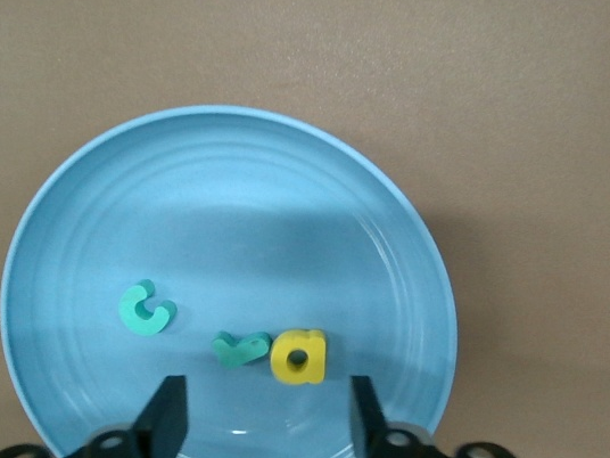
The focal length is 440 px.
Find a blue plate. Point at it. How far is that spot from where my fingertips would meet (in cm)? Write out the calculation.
Where the fingertips would meet: at (267, 396), depth ≈ 16.4 cm
Blue plate: at (223, 201), depth ≈ 20.0 cm
Ahead = object depth - fingertip depth = 20.0 - 16.4 = 3.6 cm
Right of the fingertips ≈ -2.2 cm
Down from the fingertips ≈ -7.5 cm
Total distance = √(ahead² + right² + down²) = √(3.6² + (-2.2)² + (-7.5)²) = 8.6 cm
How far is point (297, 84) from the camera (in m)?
0.19
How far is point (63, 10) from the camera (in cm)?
19.6
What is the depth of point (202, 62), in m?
0.20
